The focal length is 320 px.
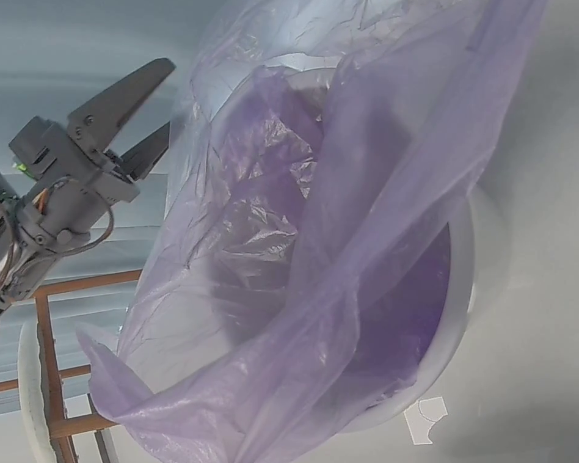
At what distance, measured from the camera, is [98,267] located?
752 mm

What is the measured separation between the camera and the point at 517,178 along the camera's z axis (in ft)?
0.981

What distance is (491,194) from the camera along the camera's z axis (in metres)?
0.318

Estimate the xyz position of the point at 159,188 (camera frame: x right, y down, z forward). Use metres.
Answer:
(-0.284, -0.105, 0.682)

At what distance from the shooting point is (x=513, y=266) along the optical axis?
29.8 centimetres

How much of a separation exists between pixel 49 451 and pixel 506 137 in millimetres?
711

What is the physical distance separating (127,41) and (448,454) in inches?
26.52

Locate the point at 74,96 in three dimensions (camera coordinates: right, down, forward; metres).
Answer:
(-0.321, -0.232, 0.428)

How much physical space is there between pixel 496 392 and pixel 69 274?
89.9 centimetres

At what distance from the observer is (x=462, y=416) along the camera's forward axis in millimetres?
314

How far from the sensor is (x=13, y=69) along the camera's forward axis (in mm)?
347

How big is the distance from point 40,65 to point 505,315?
66.1 centimetres

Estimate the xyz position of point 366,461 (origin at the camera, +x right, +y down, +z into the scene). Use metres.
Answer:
(0.133, 0.343, 0.402)

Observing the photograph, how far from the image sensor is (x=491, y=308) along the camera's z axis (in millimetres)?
310

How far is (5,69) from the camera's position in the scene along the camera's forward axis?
0.339 m

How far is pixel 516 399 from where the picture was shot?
0.273m
